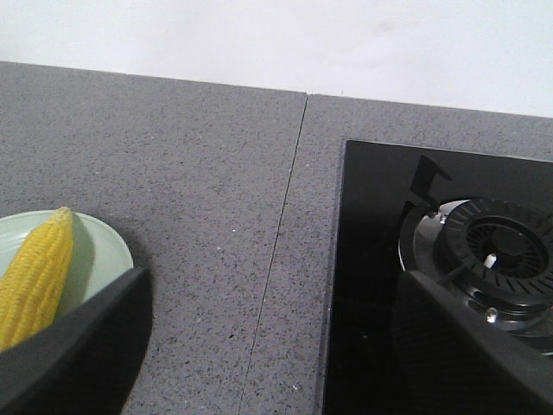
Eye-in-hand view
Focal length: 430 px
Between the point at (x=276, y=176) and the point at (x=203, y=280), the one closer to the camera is the point at (x=203, y=280).
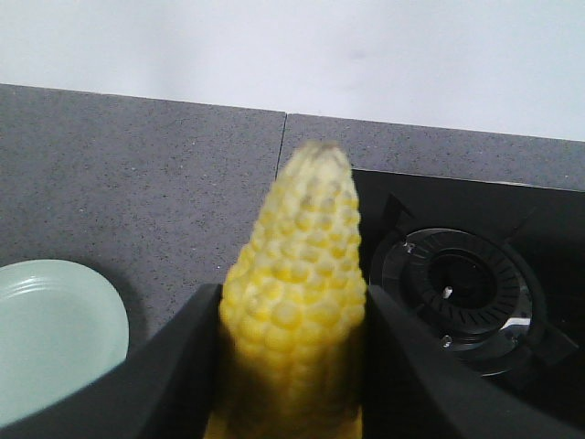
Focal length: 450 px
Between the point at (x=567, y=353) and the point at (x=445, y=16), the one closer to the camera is the point at (x=567, y=353).
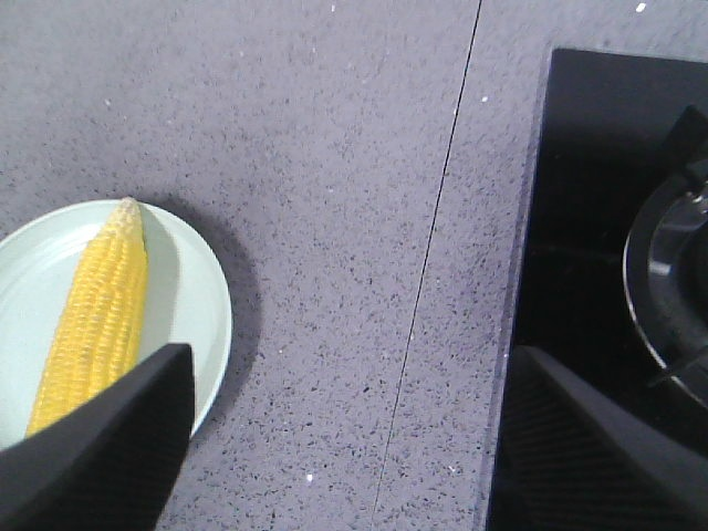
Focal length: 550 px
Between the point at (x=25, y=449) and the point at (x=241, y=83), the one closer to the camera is the point at (x=25, y=449).
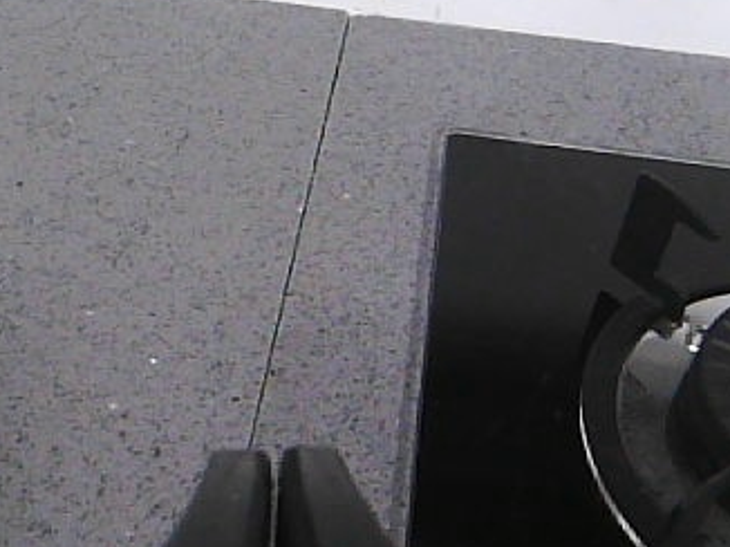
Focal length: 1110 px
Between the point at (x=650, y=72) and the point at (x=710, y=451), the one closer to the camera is the point at (x=710, y=451).
